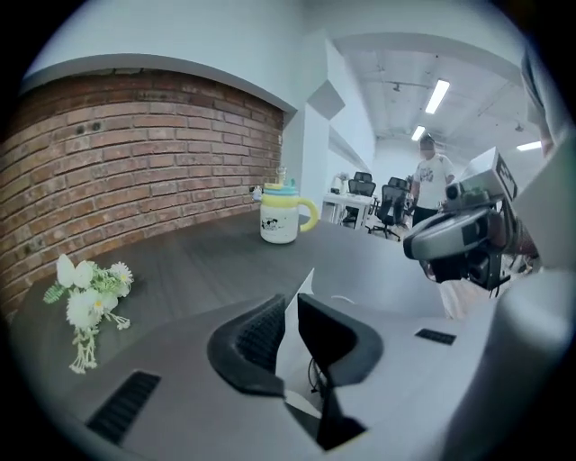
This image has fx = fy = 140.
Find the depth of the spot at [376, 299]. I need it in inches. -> 8.5
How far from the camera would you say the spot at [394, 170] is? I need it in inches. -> 144.9
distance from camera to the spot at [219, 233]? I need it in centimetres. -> 42.7
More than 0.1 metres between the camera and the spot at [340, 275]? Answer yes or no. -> yes
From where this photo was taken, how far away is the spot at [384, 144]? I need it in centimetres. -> 364.1
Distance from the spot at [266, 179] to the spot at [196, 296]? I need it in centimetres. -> 83.8
